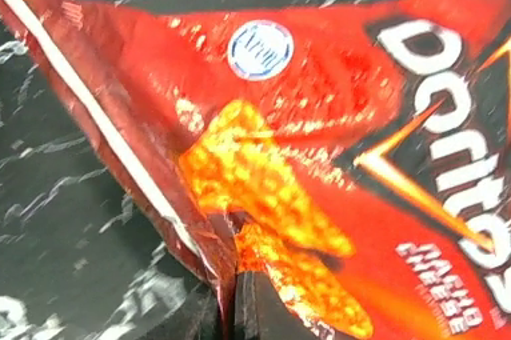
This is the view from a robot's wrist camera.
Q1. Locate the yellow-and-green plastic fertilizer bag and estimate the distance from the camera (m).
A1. not visible

